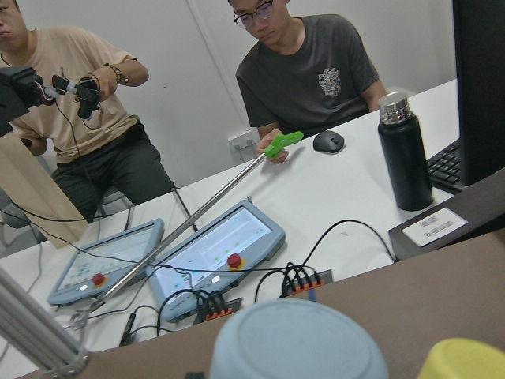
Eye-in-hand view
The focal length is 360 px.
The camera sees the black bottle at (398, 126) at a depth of 602 millimetres.
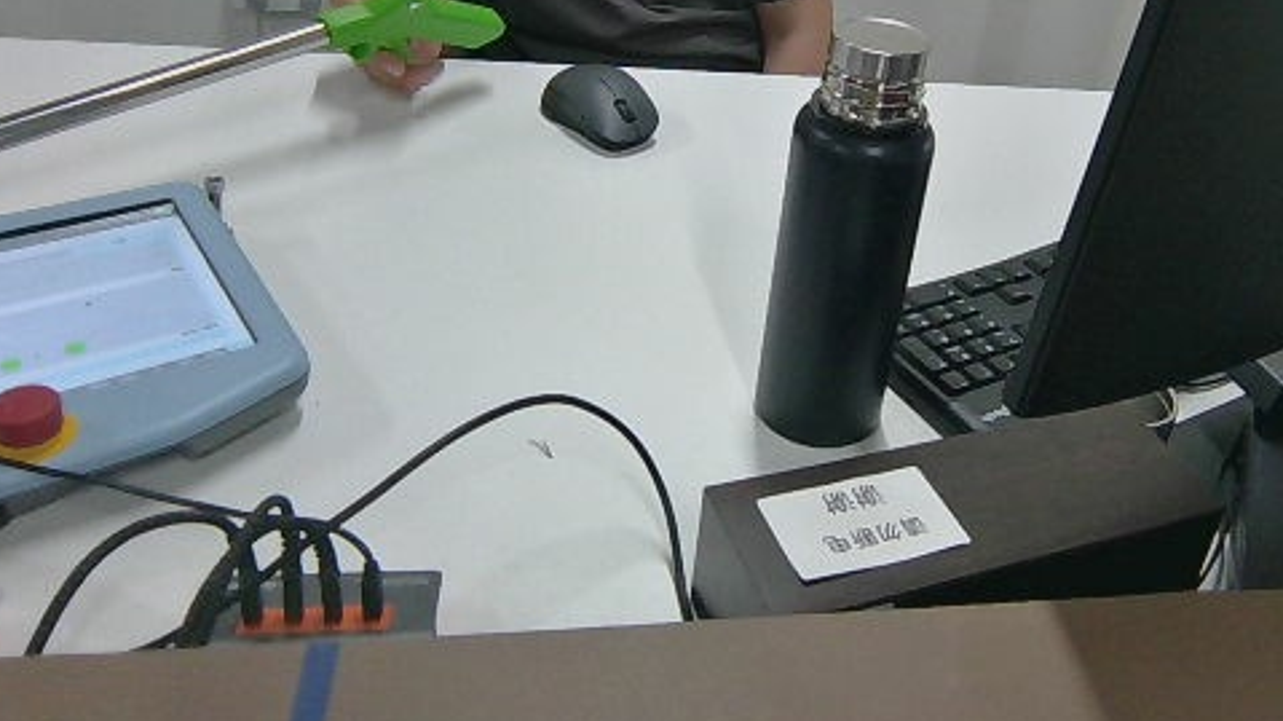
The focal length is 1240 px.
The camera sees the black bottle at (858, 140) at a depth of 583 millimetres.
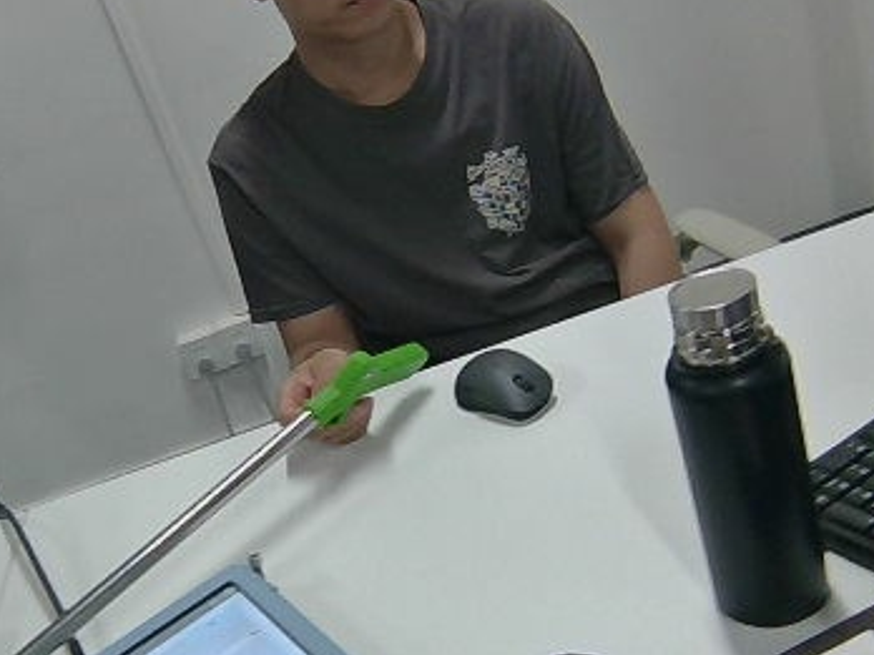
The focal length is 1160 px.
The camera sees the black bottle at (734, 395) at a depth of 631 millimetres.
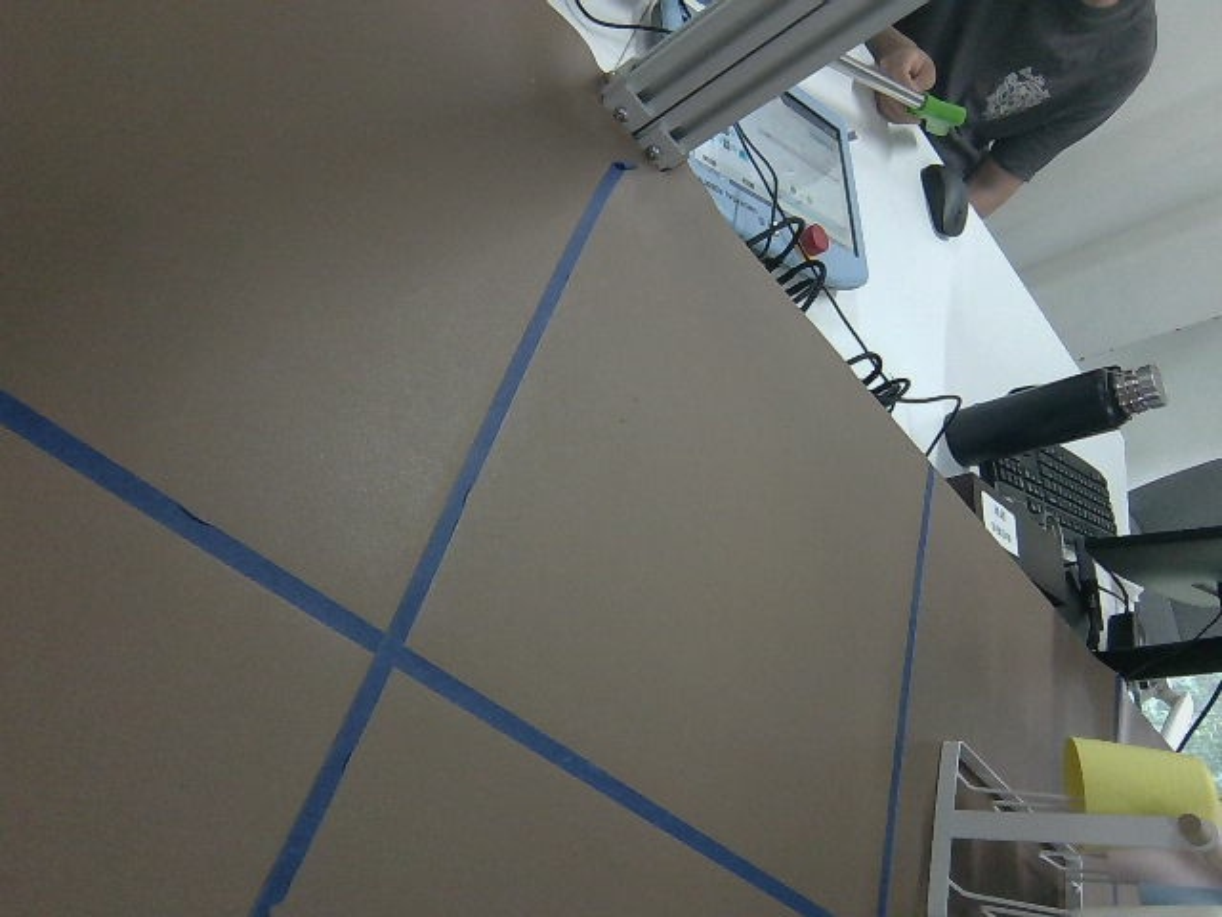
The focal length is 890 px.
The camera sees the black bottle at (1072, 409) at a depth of 970 millimetres.
